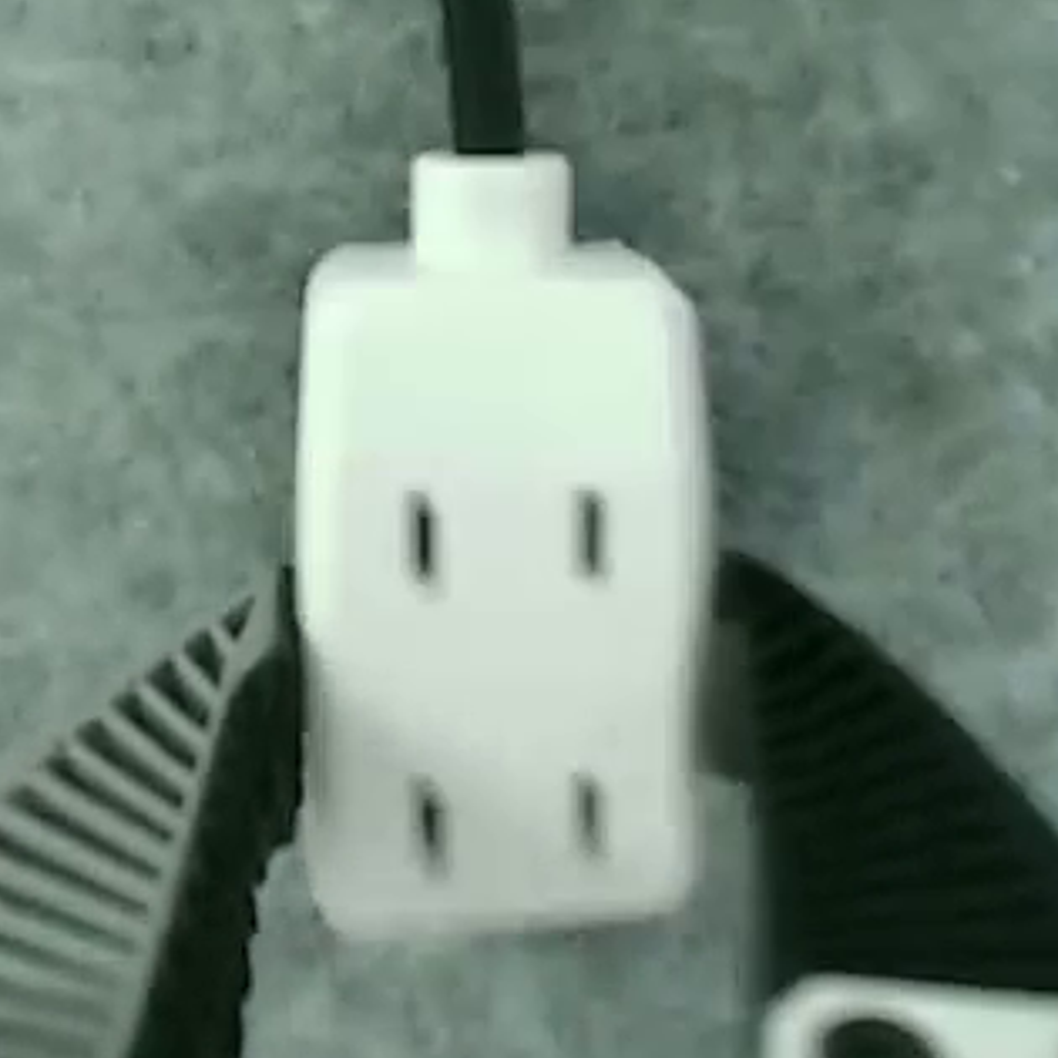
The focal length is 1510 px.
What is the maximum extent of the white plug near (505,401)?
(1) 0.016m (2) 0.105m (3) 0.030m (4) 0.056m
(4)
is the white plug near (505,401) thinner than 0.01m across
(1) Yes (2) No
(2)
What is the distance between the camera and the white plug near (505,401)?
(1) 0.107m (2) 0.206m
(1)
